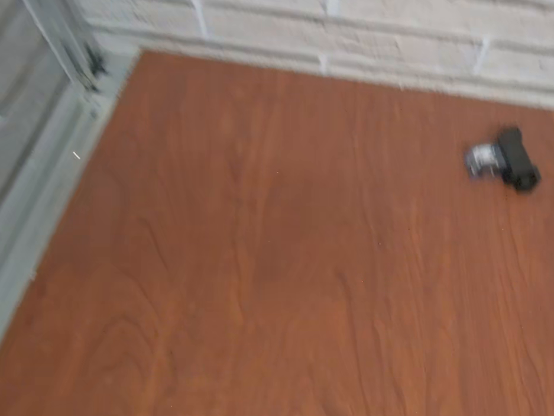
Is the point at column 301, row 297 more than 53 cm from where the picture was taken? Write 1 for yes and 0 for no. 0
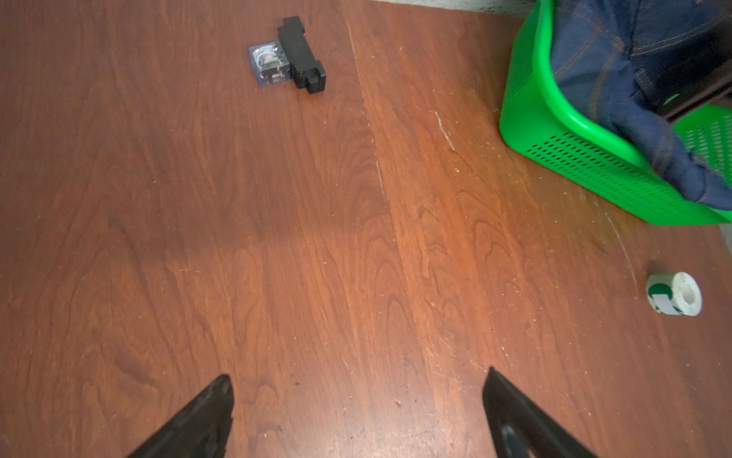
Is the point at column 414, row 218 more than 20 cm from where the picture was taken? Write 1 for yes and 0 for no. 1
